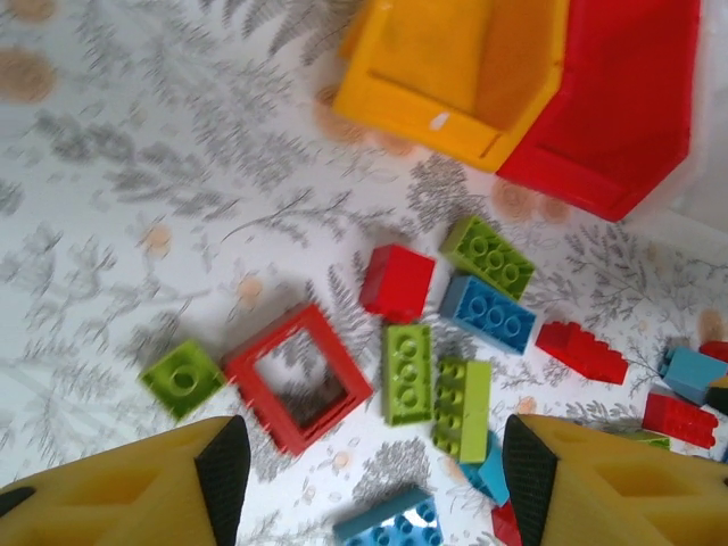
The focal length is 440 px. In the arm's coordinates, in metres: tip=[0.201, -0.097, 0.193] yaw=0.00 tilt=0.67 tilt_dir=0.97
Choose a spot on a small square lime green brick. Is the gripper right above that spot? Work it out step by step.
Small square lime green brick: at (185, 378)
Going straight down, the gripper lands at: (256, 363)
Error right in the image: about -0.034 m
Error up in the image: about -0.006 m
Image right, in the arm's axes = (cos(yaw), sin(yaw)) = (cos(0.00), sin(0.00)) = (1.000, 0.000)
Image up, in the arm's axes = (-sin(yaw), cos(yaw)) = (0.000, 1.000)
Move = error right * image right + error up * image up = -0.034 * (1.000, 0.000) + (-0.006) * (0.000, 1.000) = (-0.034, -0.006) m
New position = tip + move = (0.201, -0.097) + (-0.034, -0.006) = (0.167, -0.103) m
Length of the move = sqrt((-0.034)^2 + (-0.006)^2) = 0.035 m
Lined up (within 0.02 m)? 0.035 >= 0.02, so no
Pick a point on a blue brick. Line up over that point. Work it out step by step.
Blue brick: at (473, 306)
Going straight down, the gripper lands at: (256, 363)
Error right in the image: about 0.149 m
Error up in the image: about 0.030 m
Image right, in the arm's axes = (cos(yaw), sin(yaw)) = (cos(0.00), sin(0.00)) = (1.000, 0.000)
Image up, in the arm's axes = (-sin(yaw), cos(yaw)) = (0.000, 1.000)
Move = error right * image right + error up * image up = 0.149 * (1.000, 0.000) + 0.030 * (0.000, 1.000) = (0.149, 0.030) m
New position = tip + move = (0.201, -0.097) + (0.149, 0.030) = (0.350, -0.067) m
Length of the move = sqrt(0.149^2 + 0.030^2) = 0.152 m
Lined up to begin with (within 0.02 m)? 0.152 >= 0.02, so no
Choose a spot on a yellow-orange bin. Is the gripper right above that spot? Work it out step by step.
Yellow-orange bin: at (456, 76)
Going straight down, the gripper lands at: (256, 363)
Error right in the image: about 0.146 m
Error up in the image: about 0.199 m
Image right, in the arm's axes = (cos(yaw), sin(yaw)) = (cos(0.00), sin(0.00)) = (1.000, 0.000)
Image up, in the arm's axes = (-sin(yaw), cos(yaw)) = (0.000, 1.000)
Move = error right * image right + error up * image up = 0.146 * (1.000, 0.000) + 0.199 * (0.000, 1.000) = (0.146, 0.199) m
New position = tip + move = (0.201, -0.097) + (0.146, 0.199) = (0.347, 0.102) m
Length of the move = sqrt(0.146^2 + 0.199^2) = 0.247 m
Lined up (within 0.02 m)? 0.247 >= 0.02, so no
